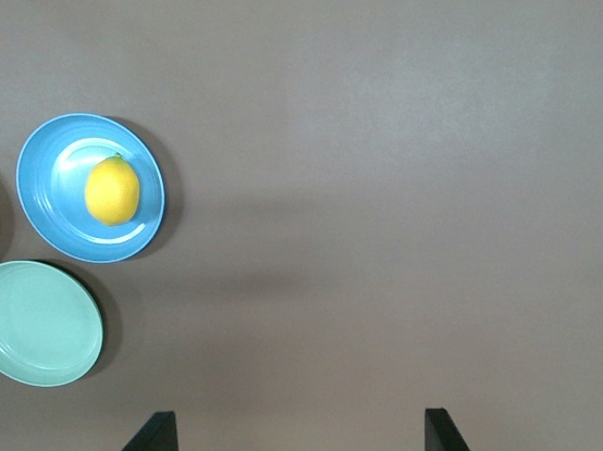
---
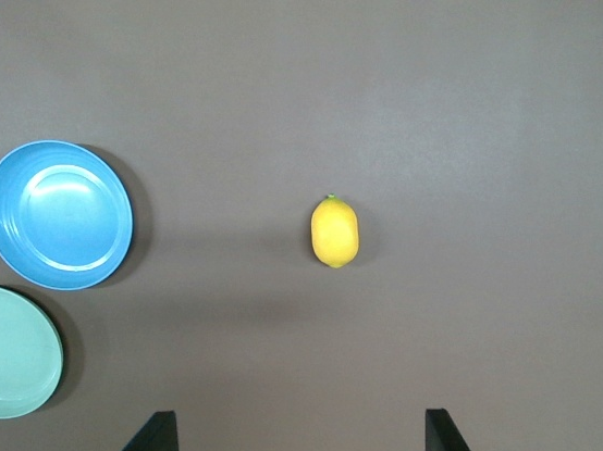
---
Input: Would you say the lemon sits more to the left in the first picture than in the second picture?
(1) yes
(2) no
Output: (1) yes
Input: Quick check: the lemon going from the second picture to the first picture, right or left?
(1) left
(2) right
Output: (1) left
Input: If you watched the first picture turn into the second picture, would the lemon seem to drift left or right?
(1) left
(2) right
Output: (2) right
